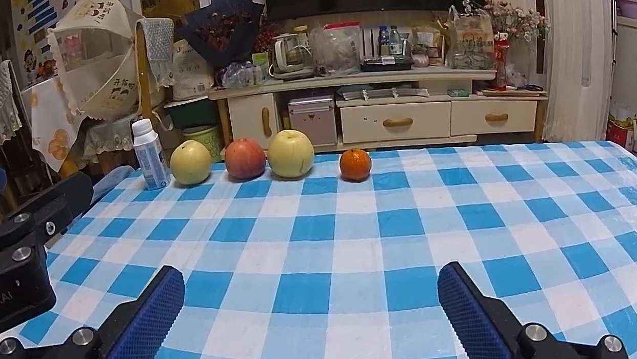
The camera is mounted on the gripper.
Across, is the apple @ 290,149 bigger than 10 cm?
Nope

